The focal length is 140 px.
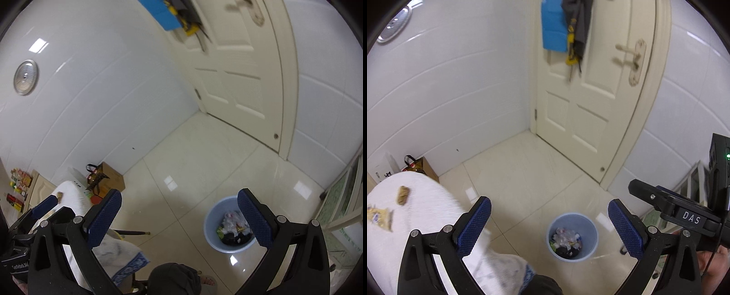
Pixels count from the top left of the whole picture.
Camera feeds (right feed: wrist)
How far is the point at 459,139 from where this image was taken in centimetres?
73.6

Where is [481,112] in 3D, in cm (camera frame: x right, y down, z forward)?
(-38.7, -24.2, 71.8)

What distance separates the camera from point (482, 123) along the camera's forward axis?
75.8 centimetres

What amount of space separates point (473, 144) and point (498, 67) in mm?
491

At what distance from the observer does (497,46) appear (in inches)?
20.99

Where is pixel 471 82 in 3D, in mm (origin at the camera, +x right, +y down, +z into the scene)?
(-404, -382, 589)

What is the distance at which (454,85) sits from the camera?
0.548 m

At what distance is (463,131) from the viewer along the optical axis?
0.725 meters

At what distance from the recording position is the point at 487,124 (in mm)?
782

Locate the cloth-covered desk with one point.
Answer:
[425,204]

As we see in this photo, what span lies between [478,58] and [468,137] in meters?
0.466

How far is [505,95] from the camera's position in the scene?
73.4cm

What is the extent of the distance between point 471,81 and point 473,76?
3.1 centimetres

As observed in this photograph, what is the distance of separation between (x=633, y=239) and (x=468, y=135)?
0.889 metres

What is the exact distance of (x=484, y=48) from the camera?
51.0 cm
